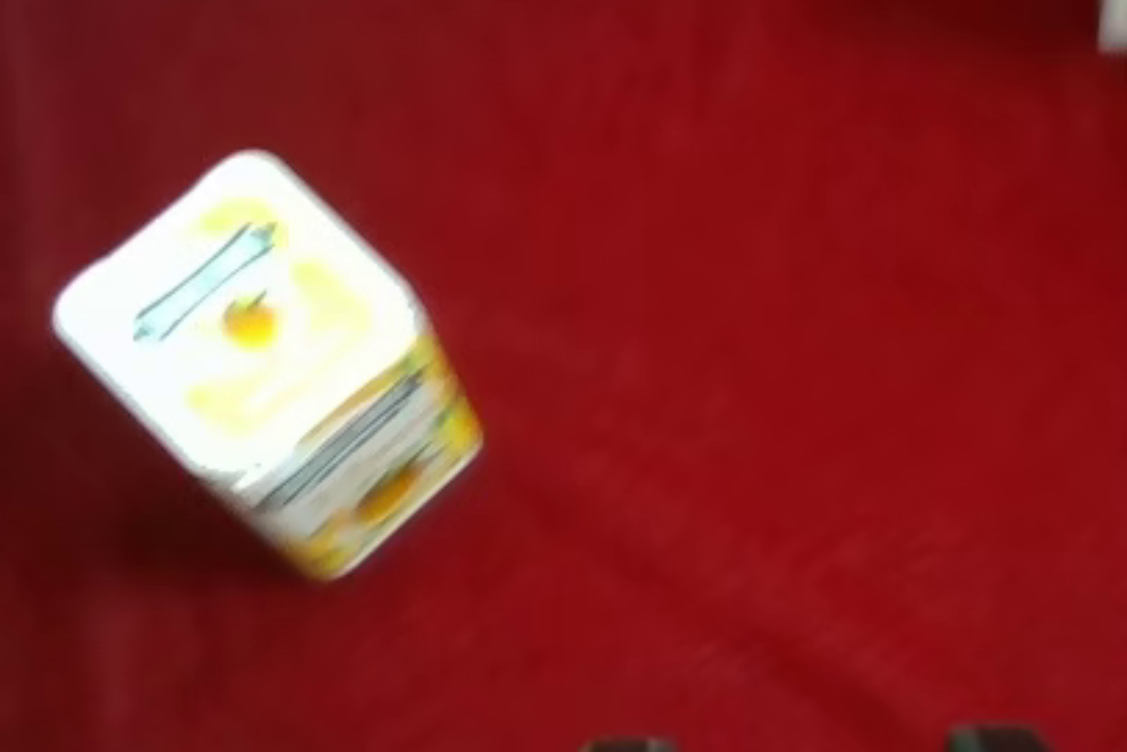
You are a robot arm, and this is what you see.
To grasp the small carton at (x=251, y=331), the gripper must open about 44 mm.
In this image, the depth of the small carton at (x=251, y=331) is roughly 266 mm.
